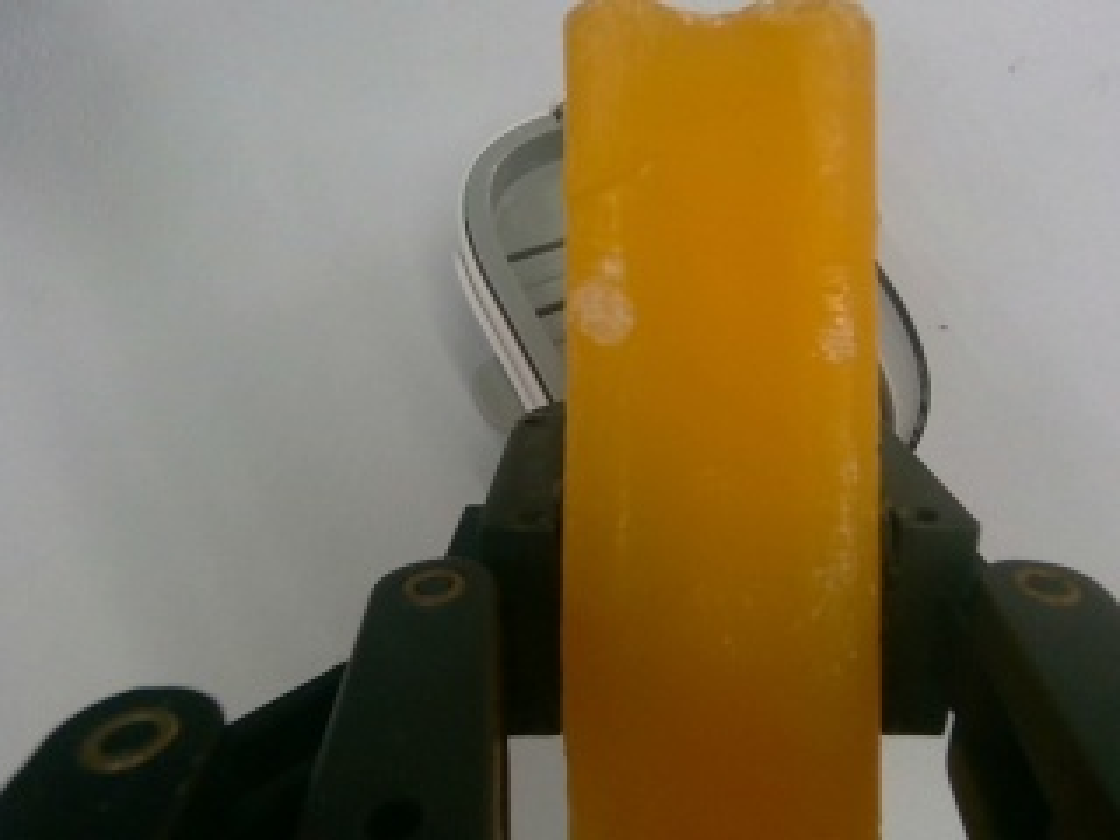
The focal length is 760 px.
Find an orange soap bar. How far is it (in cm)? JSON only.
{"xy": [719, 176], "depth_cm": 7.3}
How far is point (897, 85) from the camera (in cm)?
25.3
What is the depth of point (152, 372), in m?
0.23
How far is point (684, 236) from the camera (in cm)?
7.3
